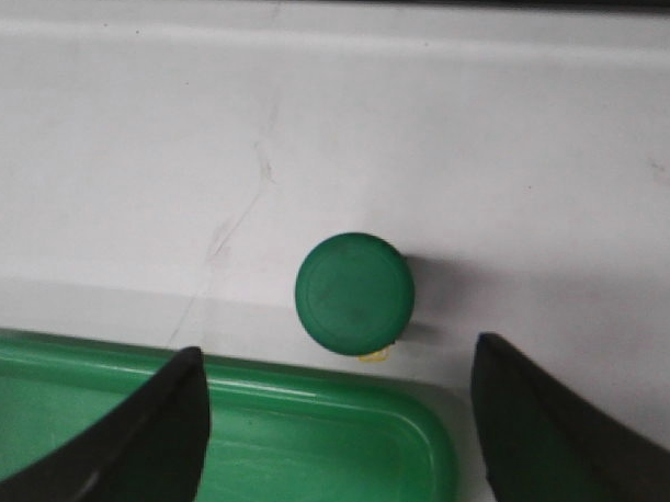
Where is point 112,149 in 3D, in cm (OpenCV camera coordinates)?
(-11.2, -5.1, 27.3)

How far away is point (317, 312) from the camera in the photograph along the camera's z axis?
171 mm

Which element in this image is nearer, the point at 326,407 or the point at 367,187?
the point at 326,407

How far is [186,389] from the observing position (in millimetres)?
99

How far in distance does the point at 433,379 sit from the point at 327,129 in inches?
4.94

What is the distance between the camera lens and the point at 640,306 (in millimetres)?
232

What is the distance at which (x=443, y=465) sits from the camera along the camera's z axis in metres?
0.21

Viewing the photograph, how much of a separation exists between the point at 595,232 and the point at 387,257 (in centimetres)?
11.8

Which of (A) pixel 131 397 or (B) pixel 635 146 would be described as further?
(B) pixel 635 146

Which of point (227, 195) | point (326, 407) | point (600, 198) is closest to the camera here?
point (326, 407)

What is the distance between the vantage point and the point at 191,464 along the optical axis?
10.1 cm

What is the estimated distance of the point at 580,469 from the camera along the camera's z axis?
0.230 ft

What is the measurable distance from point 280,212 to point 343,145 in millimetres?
44

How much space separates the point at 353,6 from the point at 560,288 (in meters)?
0.17

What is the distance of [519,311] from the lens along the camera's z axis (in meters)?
0.24

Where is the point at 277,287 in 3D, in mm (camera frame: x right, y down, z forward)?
(-27, 17, 251)

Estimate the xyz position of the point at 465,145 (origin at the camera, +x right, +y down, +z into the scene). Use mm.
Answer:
(60, -49, 249)

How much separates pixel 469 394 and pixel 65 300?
7.62 inches

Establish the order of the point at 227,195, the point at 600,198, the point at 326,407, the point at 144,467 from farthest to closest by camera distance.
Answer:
the point at 227,195, the point at 600,198, the point at 326,407, the point at 144,467

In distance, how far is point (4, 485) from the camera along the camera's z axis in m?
0.07

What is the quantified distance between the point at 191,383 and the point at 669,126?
0.23 metres

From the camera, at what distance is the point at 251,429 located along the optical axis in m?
0.25
